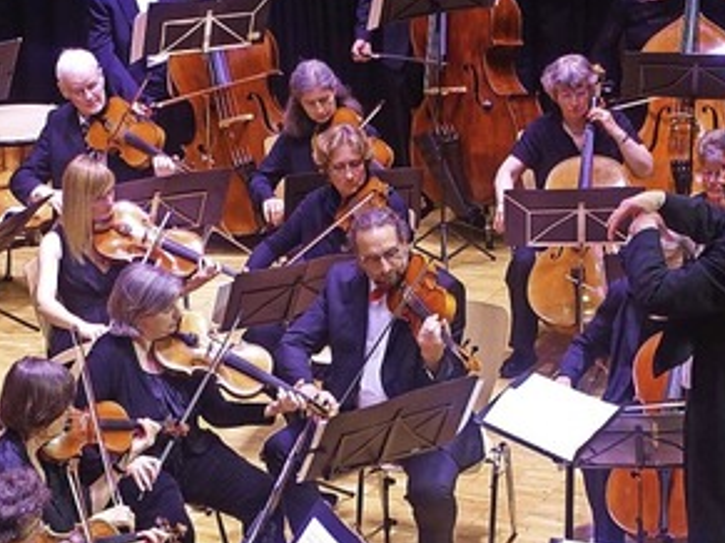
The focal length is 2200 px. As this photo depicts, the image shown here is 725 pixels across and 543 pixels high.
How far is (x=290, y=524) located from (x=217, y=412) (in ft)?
1.33

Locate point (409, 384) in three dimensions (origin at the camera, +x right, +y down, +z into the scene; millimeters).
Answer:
(147, 353, 6844)

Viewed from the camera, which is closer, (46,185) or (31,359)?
(31,359)

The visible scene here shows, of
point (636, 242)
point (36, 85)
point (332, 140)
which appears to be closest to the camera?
point (636, 242)

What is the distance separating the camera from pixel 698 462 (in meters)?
5.60

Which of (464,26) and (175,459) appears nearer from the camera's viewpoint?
(175,459)

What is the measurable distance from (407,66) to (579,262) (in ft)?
7.23

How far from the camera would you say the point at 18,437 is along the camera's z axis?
18.8ft

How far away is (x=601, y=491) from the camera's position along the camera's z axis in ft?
22.0

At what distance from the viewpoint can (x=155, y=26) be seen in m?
8.82

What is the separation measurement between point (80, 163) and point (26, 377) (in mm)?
1675

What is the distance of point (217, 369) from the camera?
6581 millimetres

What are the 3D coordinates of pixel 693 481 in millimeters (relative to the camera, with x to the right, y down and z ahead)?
(850, 540, 5629)

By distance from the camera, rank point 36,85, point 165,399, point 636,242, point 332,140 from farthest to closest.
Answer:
point 36,85 > point 332,140 > point 165,399 > point 636,242

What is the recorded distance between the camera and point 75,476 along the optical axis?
5.88 m

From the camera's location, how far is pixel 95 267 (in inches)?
292

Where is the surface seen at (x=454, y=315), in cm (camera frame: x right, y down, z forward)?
(30, 14, 715)

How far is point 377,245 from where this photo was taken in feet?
22.2

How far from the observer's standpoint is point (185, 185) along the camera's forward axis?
759 cm

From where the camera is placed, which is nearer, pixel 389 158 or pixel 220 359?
pixel 220 359

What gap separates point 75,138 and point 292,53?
2.86 m

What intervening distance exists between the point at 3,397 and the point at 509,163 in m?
3.10

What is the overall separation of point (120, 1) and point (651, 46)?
2.31m
